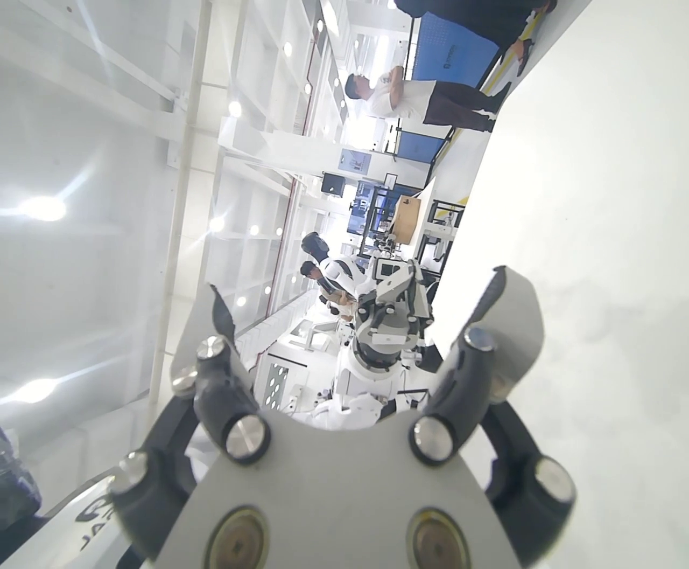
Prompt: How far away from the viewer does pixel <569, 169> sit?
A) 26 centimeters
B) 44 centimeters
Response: A)

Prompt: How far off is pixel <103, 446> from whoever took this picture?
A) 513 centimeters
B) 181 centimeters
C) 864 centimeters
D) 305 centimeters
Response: D)

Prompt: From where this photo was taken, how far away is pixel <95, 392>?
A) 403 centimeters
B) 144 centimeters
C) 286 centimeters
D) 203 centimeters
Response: C)

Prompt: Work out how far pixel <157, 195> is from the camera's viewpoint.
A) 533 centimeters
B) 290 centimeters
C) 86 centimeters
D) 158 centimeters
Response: B)

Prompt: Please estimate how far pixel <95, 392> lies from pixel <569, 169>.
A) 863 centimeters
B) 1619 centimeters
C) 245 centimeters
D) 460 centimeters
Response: D)

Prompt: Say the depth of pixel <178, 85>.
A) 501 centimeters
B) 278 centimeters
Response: B)

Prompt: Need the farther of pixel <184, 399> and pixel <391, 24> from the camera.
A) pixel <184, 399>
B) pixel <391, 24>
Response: B)

